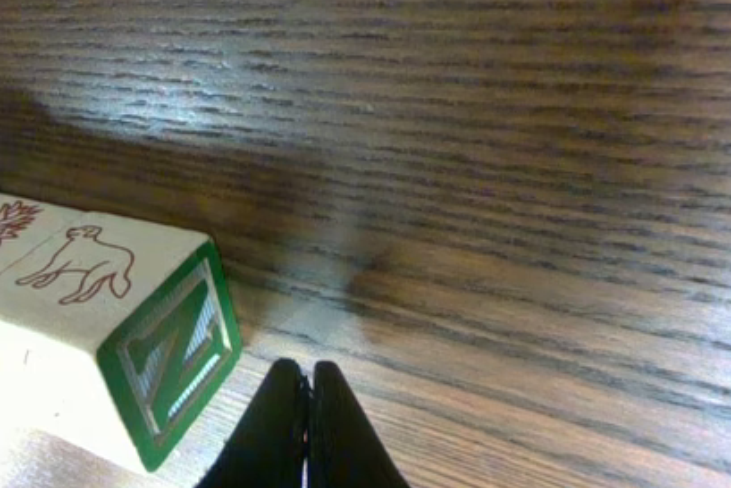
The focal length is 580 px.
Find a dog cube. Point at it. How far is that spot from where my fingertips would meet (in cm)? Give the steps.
Where the fingertips would meet: pixel (300, 389), depth ≈ 9.5 cm
Dog cube: pixel (102, 320), depth ≈ 8.4 cm
Ahead = object depth − fingertip depth = 8.4 − 9.5 = -1.1 cm
Right of the fingertips ≈ -2.9 cm
Down from the fingertips ≈ -1.4 cm
Distance = √(ahead² + right² + down²) = √((-1.1)² + (-2.9)² + (-1.4)²) = 3.4 cm
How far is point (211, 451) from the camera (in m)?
0.143
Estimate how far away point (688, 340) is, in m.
0.069
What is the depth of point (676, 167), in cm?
6.0
